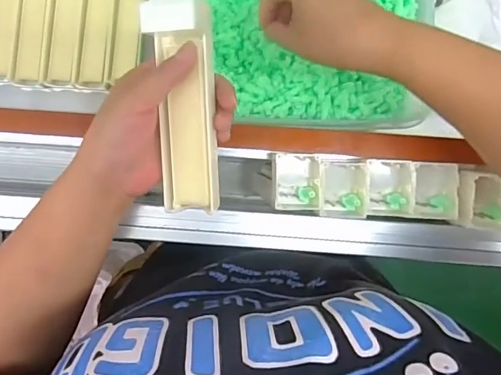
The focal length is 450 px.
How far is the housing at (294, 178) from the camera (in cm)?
36.5
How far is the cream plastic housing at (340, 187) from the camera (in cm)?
35.9
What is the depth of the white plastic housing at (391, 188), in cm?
35.8
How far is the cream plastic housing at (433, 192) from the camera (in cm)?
35.7
